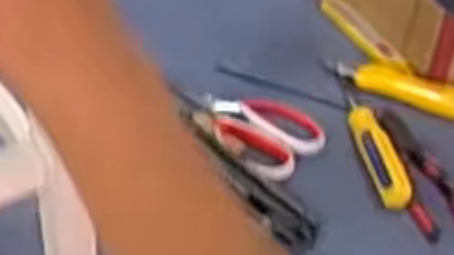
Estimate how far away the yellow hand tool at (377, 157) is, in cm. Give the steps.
Edges: (353, 103), (406, 210)
Actual size parallel to the image plane ≈ 11.4 cm
Size in pixels = √((406 − 353)² + (210 − 103)²) = 119 px
Focal length ≈ 1070 px
Depth = focal length × actual size ÷ size in pixels = 1070 × 11.4 ÷ 119 = 102.5 cm
